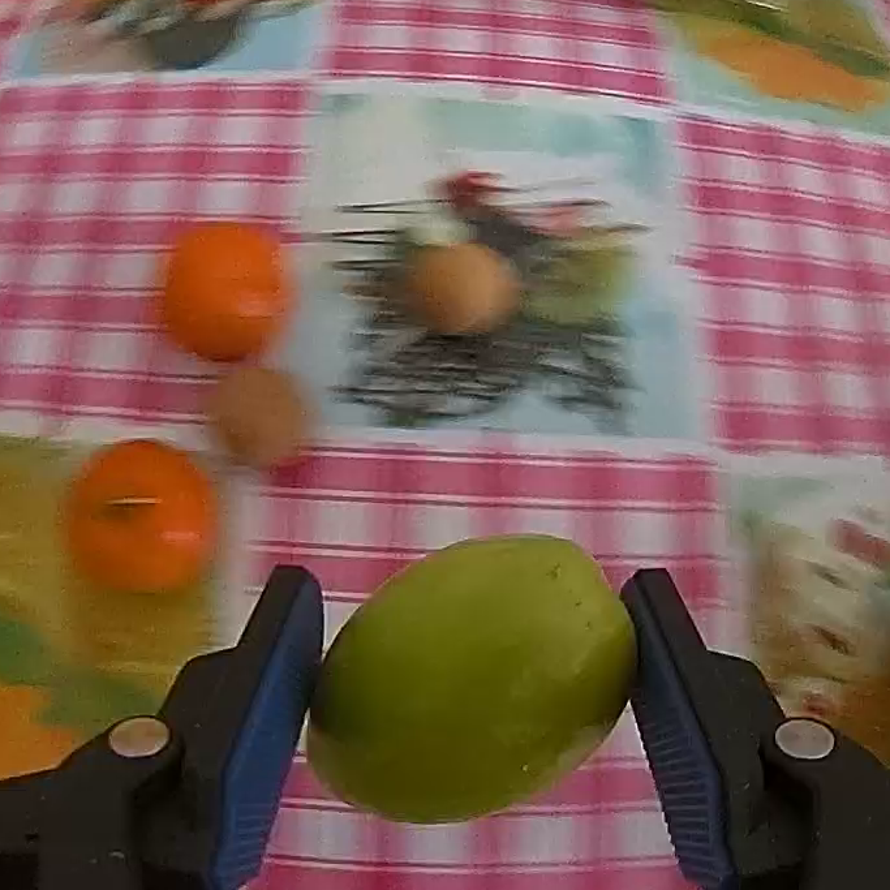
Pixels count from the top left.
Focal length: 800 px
Give your best guess for how wide the brown kiwi at <259, 415> is. Measure in centimetres. Leave out the unit.
2.6
Depth comparison between the green mango at <473, 676> and the brown kiwi at <259, 415>: which is farther?
brown kiwi
